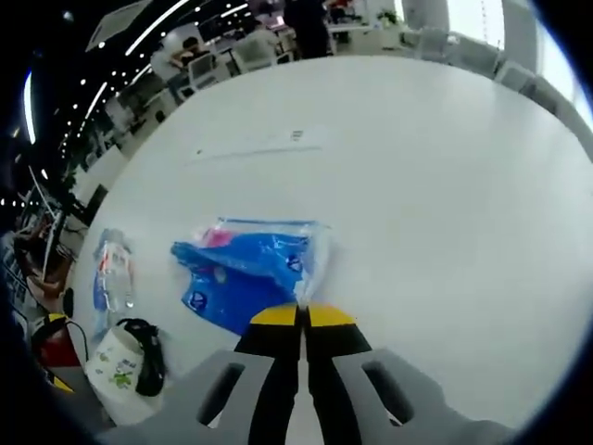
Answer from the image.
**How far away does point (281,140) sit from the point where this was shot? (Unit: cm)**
27.5 centimeters

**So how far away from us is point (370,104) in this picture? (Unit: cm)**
28.8 centimeters

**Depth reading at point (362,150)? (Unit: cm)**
22.6 centimeters

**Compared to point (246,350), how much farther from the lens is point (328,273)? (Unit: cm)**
9.3 centimeters

